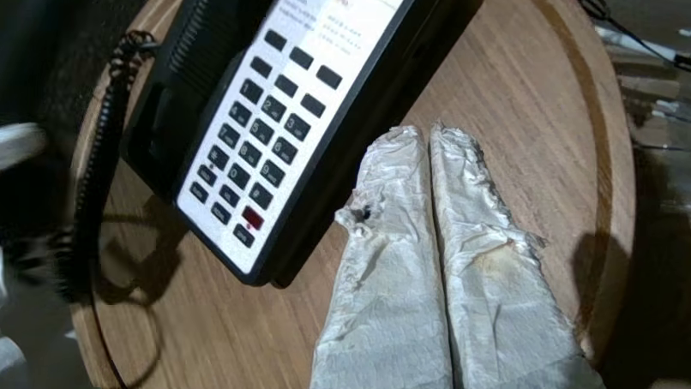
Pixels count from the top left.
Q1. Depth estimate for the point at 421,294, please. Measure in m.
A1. Around 0.080 metres.

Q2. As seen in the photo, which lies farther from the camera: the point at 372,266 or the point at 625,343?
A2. The point at 625,343.

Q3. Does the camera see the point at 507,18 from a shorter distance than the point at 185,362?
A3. Yes.

